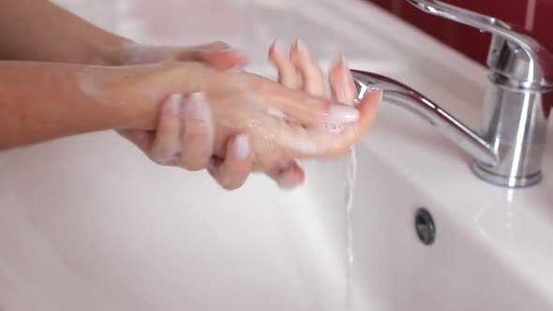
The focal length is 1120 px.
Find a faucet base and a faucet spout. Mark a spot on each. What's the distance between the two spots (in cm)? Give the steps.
Faucet base: at (505, 179), depth ~ 80.8 cm
Faucet spout: at (428, 113), depth ~ 79.0 cm
Difference in the image plane ~ 7.4 cm
Depth difference = 80.8 - 79.0 = 1.8 cm
Distance = sqrt(difference in the image plane**2 + depth difference**2) = sqrt(7.4**2 + 1.8**2) = 7.6 cm
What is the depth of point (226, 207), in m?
0.962
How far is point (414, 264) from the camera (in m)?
0.834
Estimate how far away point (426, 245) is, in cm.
81.5
